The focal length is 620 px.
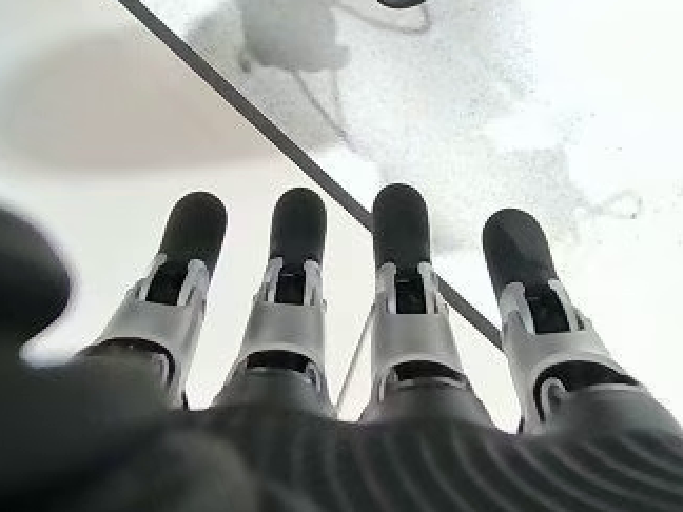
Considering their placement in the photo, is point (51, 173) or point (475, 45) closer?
point (51, 173)

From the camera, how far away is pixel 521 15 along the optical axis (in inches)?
21.44

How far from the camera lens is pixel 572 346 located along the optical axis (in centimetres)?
9.6

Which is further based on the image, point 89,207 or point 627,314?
point 627,314

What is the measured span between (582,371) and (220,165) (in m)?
0.393

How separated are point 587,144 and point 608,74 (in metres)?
0.062

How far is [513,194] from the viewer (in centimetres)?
60.4

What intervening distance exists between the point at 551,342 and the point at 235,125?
1.502 feet

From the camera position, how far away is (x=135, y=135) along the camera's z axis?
0.403m

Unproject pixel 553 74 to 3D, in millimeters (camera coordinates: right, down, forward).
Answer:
(185, -161, 558)

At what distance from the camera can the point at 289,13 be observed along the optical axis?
1.915ft

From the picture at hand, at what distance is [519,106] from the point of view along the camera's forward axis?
57.5cm

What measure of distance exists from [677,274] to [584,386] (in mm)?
576

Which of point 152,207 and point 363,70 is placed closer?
point 152,207

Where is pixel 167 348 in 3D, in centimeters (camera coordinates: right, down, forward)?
(-2.7, 1.4, 9.6)

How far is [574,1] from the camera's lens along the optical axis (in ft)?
1.735

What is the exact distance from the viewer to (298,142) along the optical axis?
0.624 m

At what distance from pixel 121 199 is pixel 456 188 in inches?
14.13

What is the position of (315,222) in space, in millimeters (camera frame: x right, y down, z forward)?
(-6, -8, 147)

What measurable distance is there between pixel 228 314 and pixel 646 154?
0.413 m

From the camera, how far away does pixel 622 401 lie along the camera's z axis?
0.084m
